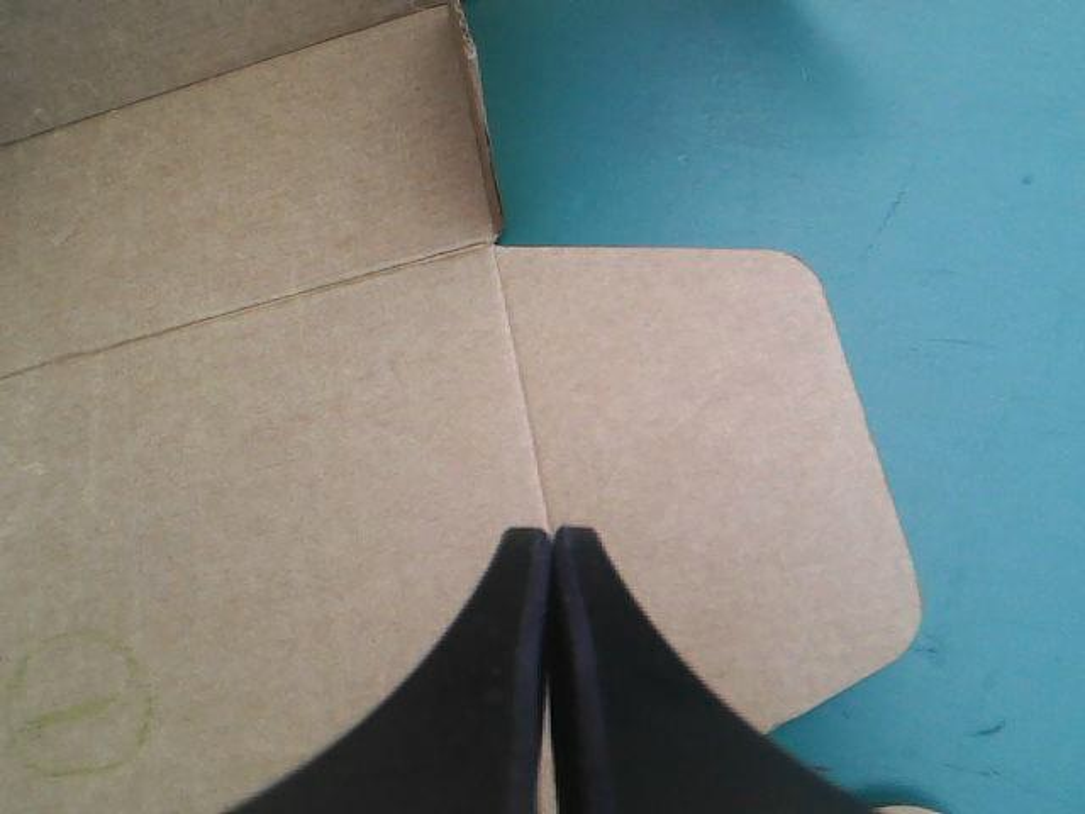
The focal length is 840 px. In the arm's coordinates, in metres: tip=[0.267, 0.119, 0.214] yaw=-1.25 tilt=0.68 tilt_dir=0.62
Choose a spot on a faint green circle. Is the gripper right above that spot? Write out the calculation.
Faint green circle: at (77, 702)
Spot straight below the gripper: (639, 599)
Gap right in the picture ~ -0.175 m
Gap up in the picture ~ -0.033 m
Picture right, in the arm's axes = (cos(yaw), sin(yaw)) = (cos(-1.25), sin(-1.25)) = (0.315, -0.949)
Picture up, in the arm's axes = (-sin(yaw), cos(yaw)) = (0.949, 0.315)
Move = gap right * picture right + gap up * picture up = -0.175 * (0.315, -0.949) + (-0.033) * (0.949, 0.315) = (-0.086, 0.156) m
Target = tip + move = (0.267, 0.119) + (-0.086, 0.156) = (0.181, 0.275) m
Distance to move = sqrt((-0.086)**2 + 0.156**2) = 0.178 m
Lined up (within 0.02 m)? 0.178 >= 0.02, so no
